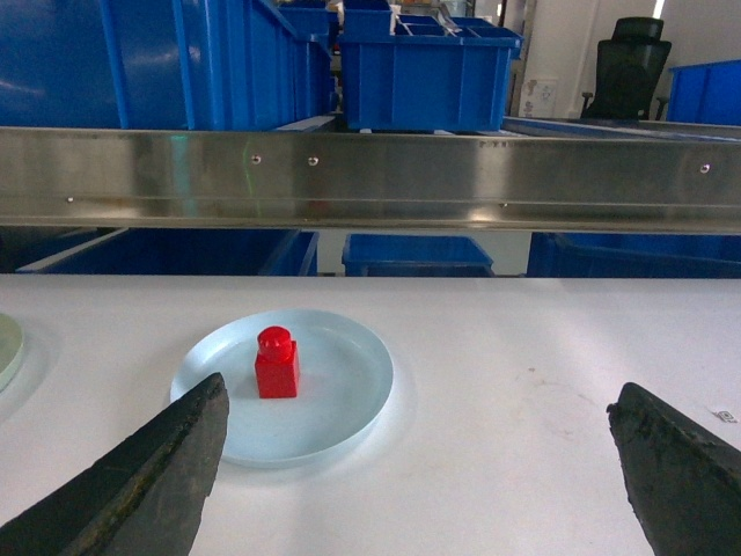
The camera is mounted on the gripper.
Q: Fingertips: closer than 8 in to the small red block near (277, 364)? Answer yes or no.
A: no
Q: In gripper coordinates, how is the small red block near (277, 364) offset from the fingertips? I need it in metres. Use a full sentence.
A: Using the gripper's own axes, the move from the fingertips to the small red block near (277, 364) is 0.094 m left, 0.165 m down and 0.206 m forward.
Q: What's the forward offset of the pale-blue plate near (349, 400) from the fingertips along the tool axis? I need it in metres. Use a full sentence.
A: The forward distance from the fingertips along the approach axis to the pale-blue plate near (349, 400) is 0.208 m.
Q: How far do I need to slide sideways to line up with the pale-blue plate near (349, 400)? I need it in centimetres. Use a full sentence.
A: For the fingers to line up with the pale-blue plate near (349, 400), the hand should shift 3.9 cm left.
